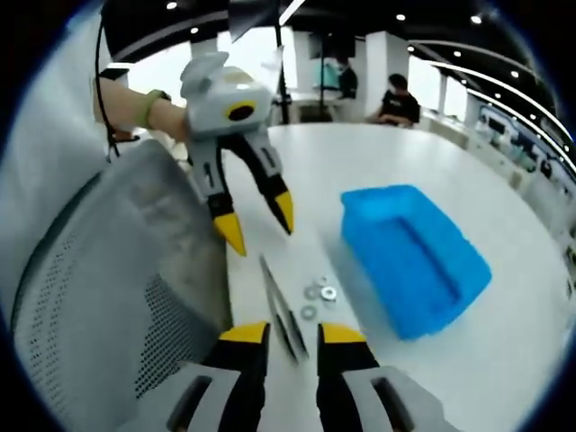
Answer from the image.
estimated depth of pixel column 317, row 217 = 26 cm
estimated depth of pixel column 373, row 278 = 18 cm
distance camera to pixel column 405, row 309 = 13 cm
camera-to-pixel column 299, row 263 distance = 20 cm
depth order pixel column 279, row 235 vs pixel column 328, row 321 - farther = pixel column 279, row 235
